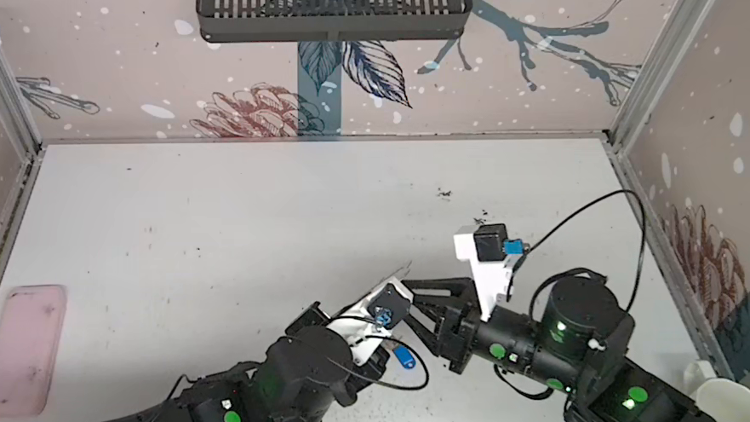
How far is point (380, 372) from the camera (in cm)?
63.5
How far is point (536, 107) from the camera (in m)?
1.238
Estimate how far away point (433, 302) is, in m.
0.637
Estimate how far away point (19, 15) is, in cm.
109.3
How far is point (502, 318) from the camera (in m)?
0.624
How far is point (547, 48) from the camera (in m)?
1.142
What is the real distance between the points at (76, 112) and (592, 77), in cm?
101.9
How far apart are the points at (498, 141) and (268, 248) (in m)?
0.546
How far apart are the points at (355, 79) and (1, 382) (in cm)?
79.9
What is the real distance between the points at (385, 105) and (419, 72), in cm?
9.5
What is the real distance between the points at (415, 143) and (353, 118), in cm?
13.7
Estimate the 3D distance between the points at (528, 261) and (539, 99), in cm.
72.6
